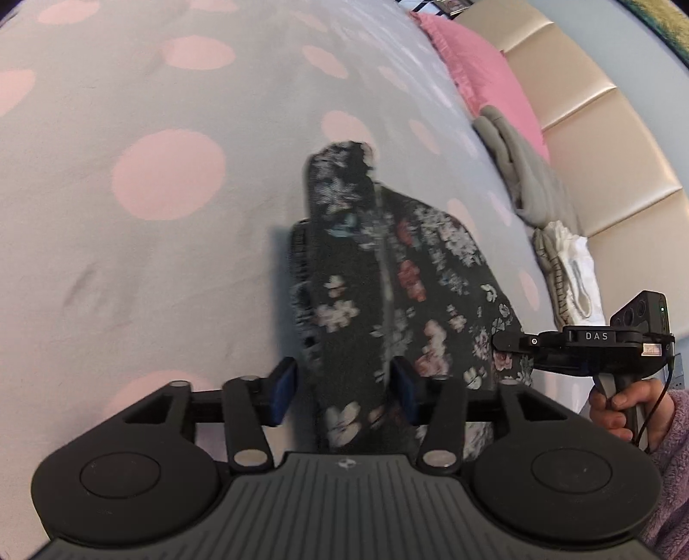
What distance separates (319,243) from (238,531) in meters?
0.106

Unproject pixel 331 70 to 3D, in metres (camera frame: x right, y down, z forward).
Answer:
(-0.019, -0.254, 0.312)

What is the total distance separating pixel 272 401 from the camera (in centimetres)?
9.3

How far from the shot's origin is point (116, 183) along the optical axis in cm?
13.0

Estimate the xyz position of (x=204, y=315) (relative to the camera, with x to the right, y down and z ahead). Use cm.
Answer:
(-6.8, 1.3, 14.2)

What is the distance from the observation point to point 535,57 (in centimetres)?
86.3

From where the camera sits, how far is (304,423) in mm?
152

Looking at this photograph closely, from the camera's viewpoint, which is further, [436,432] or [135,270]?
[135,270]

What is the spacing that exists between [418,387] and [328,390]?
35 millimetres

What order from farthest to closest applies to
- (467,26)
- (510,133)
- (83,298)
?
(467,26) → (510,133) → (83,298)

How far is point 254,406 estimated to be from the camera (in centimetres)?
8.5

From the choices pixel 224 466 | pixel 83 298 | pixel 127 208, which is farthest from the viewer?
pixel 127 208

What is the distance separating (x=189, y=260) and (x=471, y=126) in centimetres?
65.0

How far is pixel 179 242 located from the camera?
14.5 centimetres

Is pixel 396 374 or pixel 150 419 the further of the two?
pixel 396 374

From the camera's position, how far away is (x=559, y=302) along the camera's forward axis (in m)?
0.453

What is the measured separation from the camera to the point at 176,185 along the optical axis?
0.153 m

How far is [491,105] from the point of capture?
0.573 meters

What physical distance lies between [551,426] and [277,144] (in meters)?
0.227

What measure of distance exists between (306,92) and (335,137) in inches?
2.38

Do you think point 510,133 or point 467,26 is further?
point 467,26

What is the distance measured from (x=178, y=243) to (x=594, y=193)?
1.210 m

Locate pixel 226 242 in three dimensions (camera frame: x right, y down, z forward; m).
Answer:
(-0.065, -0.024, 0.162)
